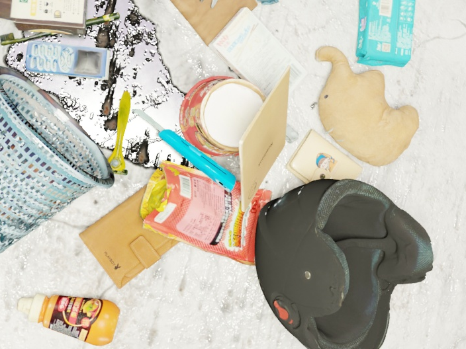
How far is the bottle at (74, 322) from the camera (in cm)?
90.5
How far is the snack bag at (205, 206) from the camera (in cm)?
95.0
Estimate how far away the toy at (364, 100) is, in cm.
102.2
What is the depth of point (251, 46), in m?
0.984
